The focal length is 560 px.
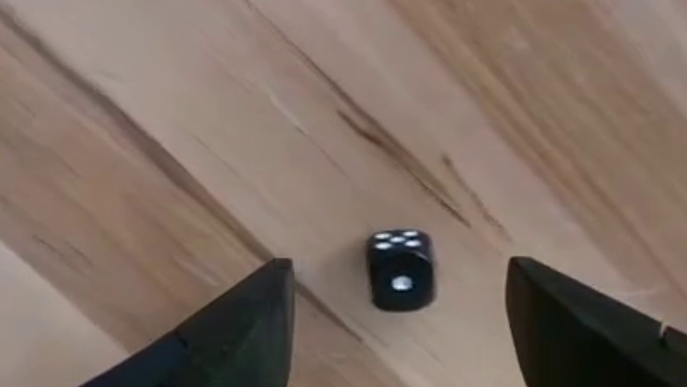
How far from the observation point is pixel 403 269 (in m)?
0.117

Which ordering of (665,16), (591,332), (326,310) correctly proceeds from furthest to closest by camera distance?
(326,310) > (665,16) > (591,332)

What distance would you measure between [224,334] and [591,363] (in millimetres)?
49

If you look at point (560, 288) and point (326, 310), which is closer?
point (560, 288)

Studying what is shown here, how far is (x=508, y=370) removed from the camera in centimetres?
13.2

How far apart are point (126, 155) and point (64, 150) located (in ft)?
0.045

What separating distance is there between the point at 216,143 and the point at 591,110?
79mm

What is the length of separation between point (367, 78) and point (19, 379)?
112 millimetres

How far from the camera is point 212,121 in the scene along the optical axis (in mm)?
119

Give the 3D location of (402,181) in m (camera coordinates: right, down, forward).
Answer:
(0.013, -0.003, 0.120)

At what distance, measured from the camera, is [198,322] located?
77 mm

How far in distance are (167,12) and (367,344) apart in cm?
8.6

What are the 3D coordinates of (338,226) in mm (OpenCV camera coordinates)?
(-1, 7, 124)

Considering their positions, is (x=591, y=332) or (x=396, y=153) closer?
(x=591, y=332)

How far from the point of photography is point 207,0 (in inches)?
4.41

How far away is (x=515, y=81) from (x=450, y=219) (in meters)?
0.032

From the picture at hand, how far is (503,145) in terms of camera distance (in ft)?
0.384

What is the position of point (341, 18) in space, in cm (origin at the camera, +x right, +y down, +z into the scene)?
(0.0, -3.5, 11.2)

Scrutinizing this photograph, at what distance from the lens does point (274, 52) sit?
0.114 metres

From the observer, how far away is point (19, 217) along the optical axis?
0.127 meters

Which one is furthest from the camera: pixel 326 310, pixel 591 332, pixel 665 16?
pixel 326 310

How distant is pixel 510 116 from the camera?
11.5cm

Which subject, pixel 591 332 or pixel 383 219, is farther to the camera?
pixel 383 219
